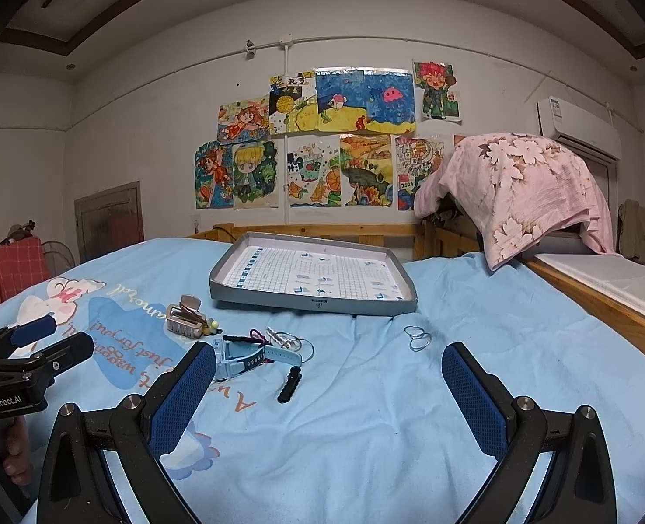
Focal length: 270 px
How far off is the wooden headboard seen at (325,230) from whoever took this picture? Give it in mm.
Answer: 1322 mm
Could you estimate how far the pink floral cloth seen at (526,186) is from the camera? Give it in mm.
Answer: 472 mm
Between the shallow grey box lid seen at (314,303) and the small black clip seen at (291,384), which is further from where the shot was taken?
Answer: the shallow grey box lid
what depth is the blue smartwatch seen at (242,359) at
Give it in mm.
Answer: 289 mm
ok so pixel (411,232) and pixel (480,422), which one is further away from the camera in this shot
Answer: pixel (411,232)
